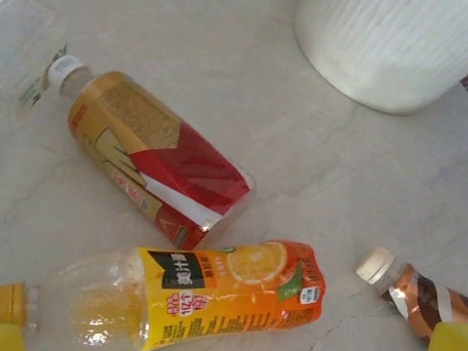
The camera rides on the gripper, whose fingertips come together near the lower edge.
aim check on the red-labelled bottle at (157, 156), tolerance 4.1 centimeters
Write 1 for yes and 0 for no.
0
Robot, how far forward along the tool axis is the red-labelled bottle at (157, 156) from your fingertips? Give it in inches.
7 inches.
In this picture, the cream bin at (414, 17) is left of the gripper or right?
Right.
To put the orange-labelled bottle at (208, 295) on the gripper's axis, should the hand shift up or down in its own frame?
Down.
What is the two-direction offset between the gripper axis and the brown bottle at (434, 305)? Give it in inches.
Right: 7 inches; down: 6 inches.
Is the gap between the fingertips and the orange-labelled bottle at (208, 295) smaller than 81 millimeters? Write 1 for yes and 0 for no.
0
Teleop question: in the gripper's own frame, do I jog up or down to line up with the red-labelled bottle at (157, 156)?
Down.
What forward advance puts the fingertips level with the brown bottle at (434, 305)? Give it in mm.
174 millimeters.
